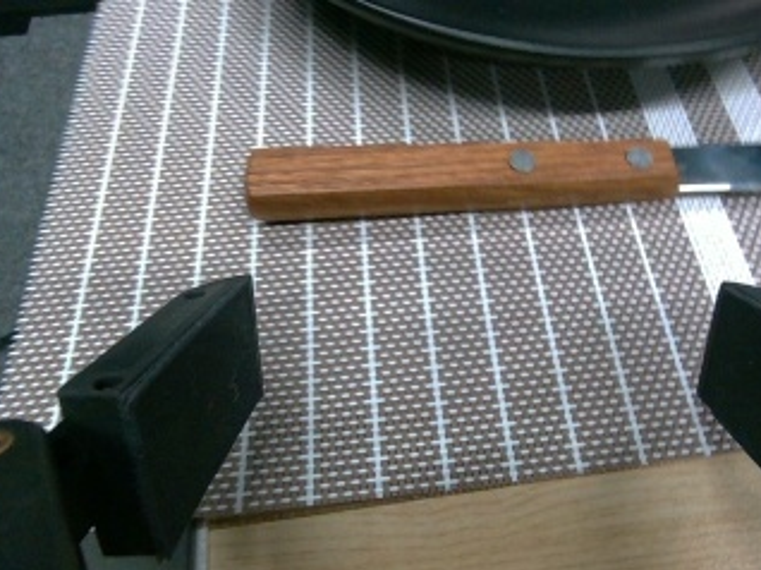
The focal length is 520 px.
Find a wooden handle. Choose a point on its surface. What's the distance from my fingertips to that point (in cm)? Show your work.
Where the fingertips would meet: pixel (477, 322), depth ≈ 11.4 cm
Wooden handle: pixel (364, 180), depth ≈ 11.5 cm
Ahead = object depth - fingertip depth = 11.5 - 11.4 = 0.1 cm
Right of the fingertips ≈ -2.5 cm
Down from the fingertips ≈ -3.1 cm
Straight-line distance = sqrt(ahead^2 + right^2 + down^2) = sqrt(0.1^2 + (-2.5)^2 + (-3.1)^2) = 4.0 cm
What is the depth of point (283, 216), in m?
0.117
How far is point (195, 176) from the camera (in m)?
0.129
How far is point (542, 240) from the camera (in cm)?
12.2
